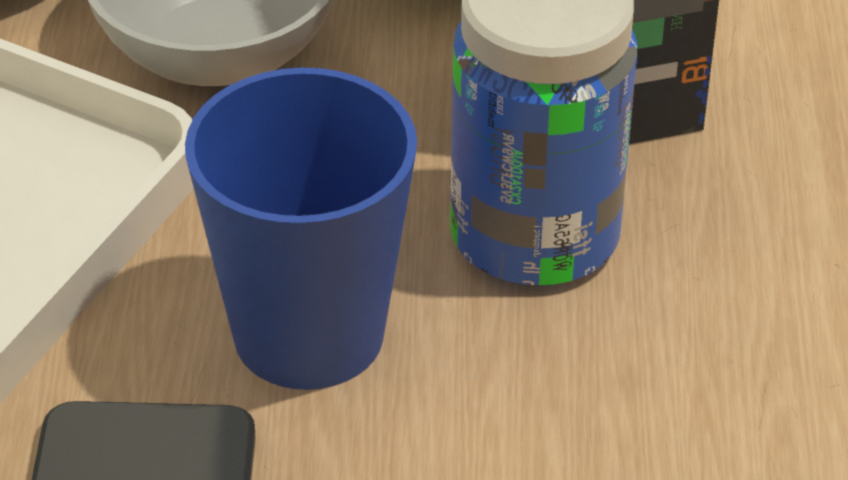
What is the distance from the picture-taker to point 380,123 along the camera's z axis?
0.753 meters

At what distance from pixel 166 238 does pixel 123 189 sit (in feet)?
0.093

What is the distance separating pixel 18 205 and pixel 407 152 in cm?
17.7

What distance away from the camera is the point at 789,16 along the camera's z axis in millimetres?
918

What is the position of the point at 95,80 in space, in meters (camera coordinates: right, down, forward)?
(-0.122, -0.059, 0.856)

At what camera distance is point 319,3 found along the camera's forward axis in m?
0.861

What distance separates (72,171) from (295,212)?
0.104 m

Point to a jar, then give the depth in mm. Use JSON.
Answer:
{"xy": [541, 135], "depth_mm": 753}

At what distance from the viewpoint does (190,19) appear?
0.908 m

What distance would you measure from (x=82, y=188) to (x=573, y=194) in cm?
18.6

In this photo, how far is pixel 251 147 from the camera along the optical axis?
76.5cm

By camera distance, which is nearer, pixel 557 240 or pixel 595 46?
pixel 595 46

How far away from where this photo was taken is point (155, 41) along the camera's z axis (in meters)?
0.844

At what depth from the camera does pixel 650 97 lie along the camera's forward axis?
0.848m

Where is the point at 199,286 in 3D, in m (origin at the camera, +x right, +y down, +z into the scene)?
(-0.079, 0.016, 0.808)

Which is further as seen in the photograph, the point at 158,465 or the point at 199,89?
the point at 199,89

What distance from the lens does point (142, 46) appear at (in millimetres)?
848

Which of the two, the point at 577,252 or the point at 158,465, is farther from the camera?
the point at 577,252
